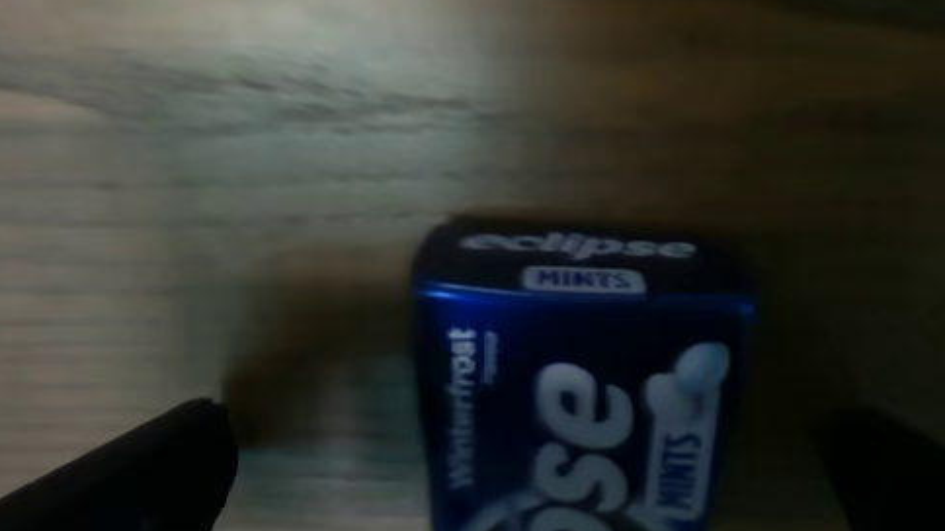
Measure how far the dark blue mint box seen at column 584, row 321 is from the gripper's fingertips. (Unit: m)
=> 0.033 meters in a straight line.
